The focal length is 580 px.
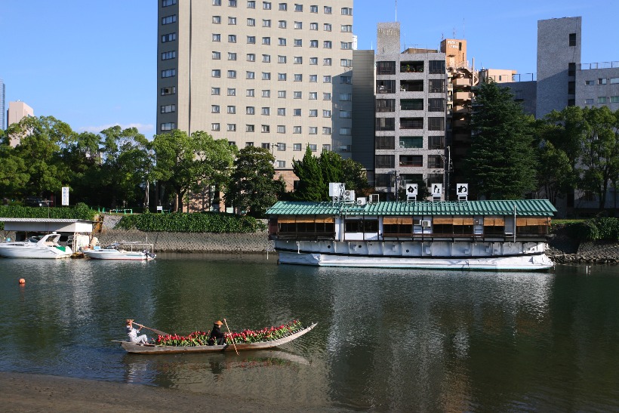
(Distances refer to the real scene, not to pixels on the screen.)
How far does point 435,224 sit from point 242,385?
155 ft

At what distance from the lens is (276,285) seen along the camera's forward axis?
56281 mm

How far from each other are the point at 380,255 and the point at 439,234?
759cm

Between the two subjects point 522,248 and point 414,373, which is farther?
point 522,248

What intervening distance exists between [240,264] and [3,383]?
47.7m

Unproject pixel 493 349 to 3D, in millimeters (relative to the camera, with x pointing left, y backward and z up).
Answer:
(-10736, -34000, -8333)

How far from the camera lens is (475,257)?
228 ft

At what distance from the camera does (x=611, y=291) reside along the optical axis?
53812 mm

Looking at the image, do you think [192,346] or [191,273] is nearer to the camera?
[192,346]

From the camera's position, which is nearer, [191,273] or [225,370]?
[225,370]

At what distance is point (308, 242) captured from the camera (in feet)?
240

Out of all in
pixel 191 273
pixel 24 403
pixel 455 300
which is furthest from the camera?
pixel 191 273

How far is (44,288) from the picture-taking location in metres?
52.8

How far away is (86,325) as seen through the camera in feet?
125

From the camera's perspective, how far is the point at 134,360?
30766 millimetres

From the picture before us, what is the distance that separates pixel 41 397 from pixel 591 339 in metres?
31.3

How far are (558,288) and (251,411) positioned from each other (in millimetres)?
41019

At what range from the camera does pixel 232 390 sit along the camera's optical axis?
2639cm

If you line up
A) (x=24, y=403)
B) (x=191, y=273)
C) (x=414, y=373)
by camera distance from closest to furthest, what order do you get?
1. (x=24, y=403)
2. (x=414, y=373)
3. (x=191, y=273)

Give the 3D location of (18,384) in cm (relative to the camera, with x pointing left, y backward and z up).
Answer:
(1314, -2628, -804)

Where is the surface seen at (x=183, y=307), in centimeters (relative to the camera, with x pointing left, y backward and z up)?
(958, -4438, -771)

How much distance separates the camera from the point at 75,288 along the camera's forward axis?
5309 cm

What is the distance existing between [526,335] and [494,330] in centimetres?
210
